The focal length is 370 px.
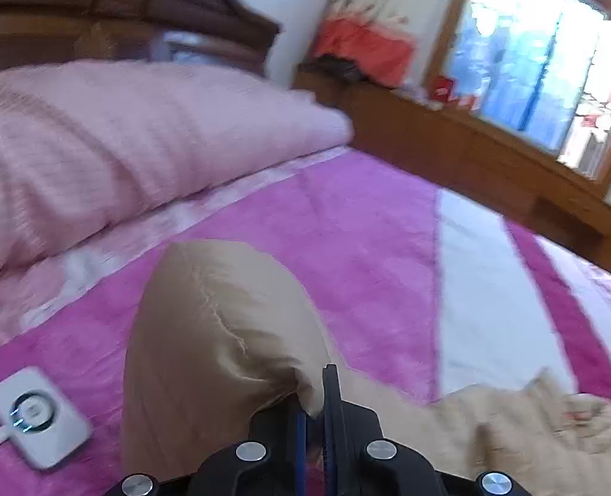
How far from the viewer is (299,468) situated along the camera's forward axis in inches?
2.72

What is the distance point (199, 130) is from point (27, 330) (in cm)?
43.1

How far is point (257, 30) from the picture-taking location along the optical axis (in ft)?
5.020

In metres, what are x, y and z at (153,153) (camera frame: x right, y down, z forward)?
(-0.223, -0.145, 0.505)

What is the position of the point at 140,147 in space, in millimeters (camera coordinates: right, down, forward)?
(-233, -148, 478)

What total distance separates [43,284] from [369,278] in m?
0.479

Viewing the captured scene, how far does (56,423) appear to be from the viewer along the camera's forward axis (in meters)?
0.219

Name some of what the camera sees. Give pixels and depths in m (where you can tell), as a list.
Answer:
- bed (375, 232): 0.785 m
- jacket (573, 460): 0.297 m
- pink quilt (34, 166): 0.329 m
- window (549, 59)
- wooden cabinet (525, 178): 1.938 m

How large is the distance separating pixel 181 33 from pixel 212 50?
20.8cm

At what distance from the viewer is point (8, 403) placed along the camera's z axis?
0.696ft

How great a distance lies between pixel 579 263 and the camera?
125.0 centimetres

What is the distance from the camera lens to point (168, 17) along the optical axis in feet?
3.296

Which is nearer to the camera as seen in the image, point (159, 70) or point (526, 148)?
point (159, 70)

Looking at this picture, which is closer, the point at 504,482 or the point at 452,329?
the point at 504,482

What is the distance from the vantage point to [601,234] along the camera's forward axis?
6.051ft

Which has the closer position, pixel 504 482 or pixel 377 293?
pixel 504 482

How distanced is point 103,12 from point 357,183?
92.6cm

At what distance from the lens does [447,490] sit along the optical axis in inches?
2.36
